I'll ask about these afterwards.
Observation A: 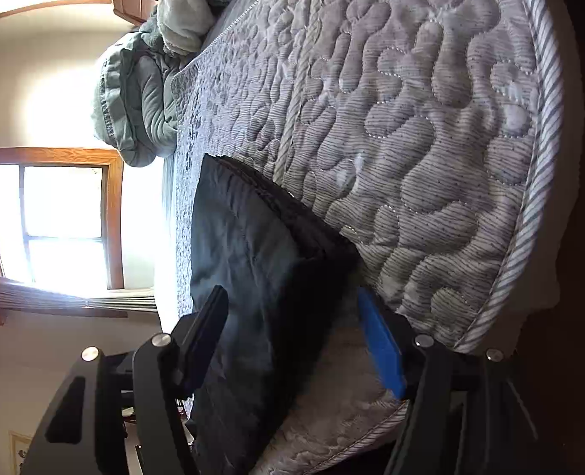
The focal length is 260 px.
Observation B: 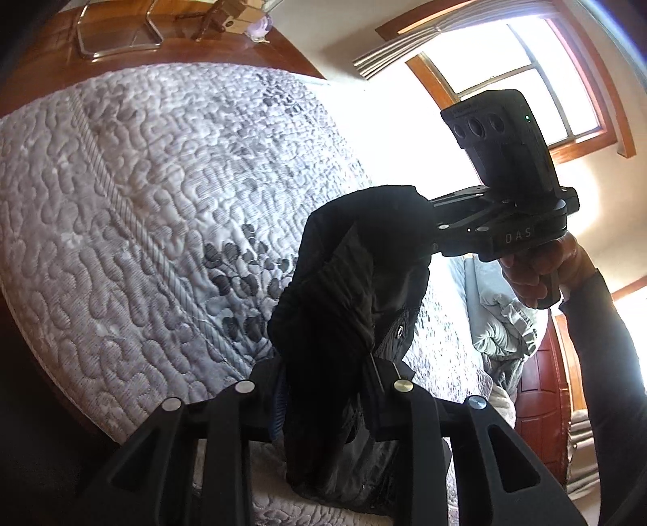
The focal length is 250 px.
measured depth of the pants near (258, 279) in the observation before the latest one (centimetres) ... 14.2
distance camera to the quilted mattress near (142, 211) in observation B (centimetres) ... 18.3
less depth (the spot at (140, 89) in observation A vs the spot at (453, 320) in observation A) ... spot at (453, 320) in observation A
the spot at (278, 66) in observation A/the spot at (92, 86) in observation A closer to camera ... spot at (278, 66) in observation A
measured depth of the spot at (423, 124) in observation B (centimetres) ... 160.1
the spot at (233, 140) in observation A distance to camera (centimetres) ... 26.2
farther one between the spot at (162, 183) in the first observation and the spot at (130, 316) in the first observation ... spot at (130, 316) in the first observation
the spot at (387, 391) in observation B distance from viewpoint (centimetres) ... 7.9
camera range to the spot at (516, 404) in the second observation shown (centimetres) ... 106.4
